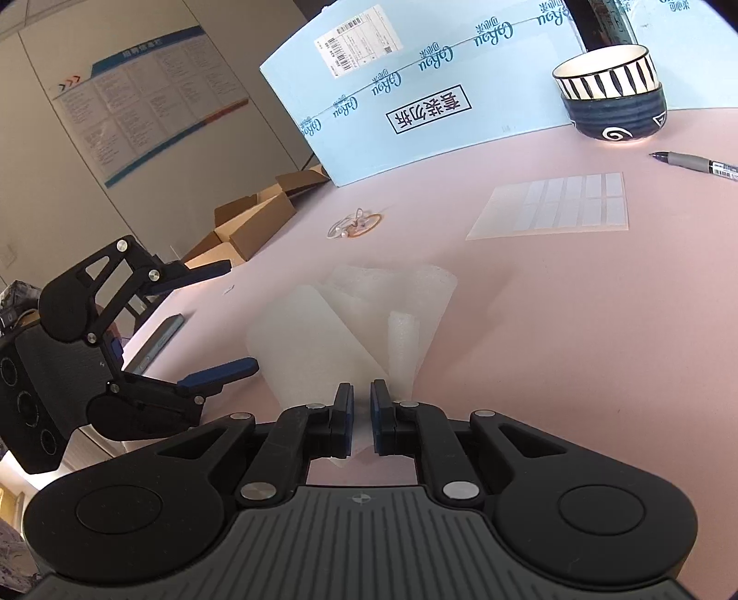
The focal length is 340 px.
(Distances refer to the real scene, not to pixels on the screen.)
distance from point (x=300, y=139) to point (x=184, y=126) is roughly 92.6 cm
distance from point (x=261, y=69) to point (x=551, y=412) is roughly 63.7 cm
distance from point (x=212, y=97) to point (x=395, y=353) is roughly 230.5 cm
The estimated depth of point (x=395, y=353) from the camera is 17.3 cm.
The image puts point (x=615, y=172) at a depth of 20.0 cm.
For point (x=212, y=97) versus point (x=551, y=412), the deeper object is point (x=212, y=97).
